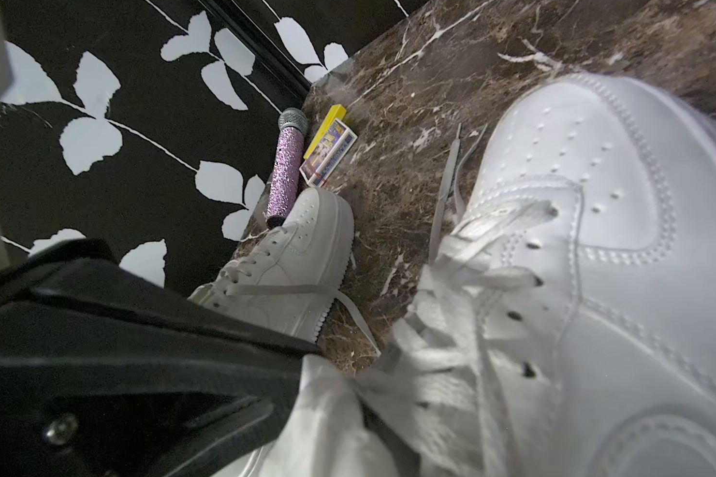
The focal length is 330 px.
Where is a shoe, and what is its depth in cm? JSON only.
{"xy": [262, 286], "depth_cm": 26.6}
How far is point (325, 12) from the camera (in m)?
0.538
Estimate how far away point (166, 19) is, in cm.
55.3
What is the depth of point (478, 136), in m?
0.276
